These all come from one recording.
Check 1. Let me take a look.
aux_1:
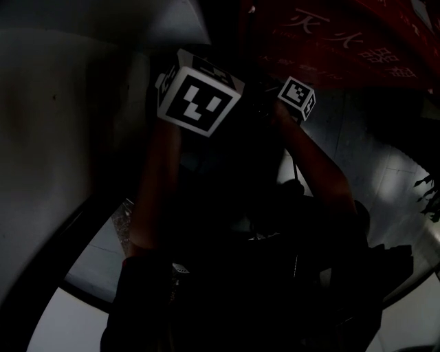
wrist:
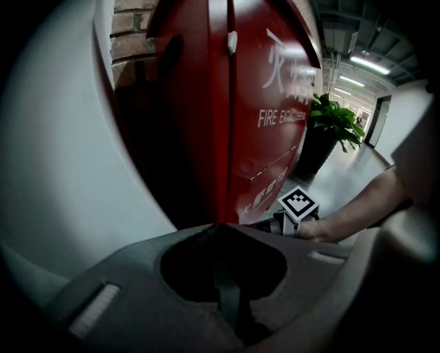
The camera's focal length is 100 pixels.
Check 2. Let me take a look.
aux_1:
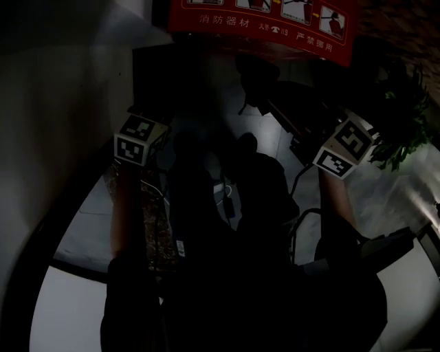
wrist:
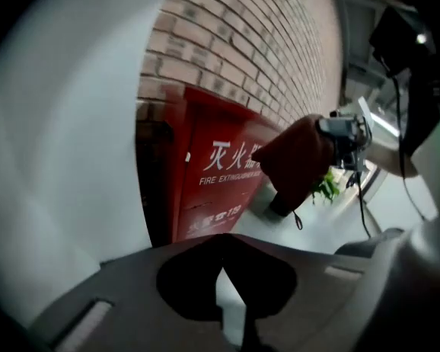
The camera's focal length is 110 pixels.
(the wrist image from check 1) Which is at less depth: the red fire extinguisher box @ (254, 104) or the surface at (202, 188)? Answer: red fire extinguisher box @ (254, 104)
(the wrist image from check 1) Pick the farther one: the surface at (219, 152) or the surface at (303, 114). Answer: surface at (303, 114)
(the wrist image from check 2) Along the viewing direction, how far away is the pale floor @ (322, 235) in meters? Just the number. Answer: 0.890
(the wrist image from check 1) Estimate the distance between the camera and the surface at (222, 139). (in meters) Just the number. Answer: 0.078
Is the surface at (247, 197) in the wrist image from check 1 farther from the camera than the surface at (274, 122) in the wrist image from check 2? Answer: nope
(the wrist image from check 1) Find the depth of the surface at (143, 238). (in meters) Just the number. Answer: 0.089
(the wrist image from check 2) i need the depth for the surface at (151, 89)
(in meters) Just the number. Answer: 0.230
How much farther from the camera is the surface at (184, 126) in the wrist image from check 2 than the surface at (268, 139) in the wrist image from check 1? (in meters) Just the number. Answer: 0.029
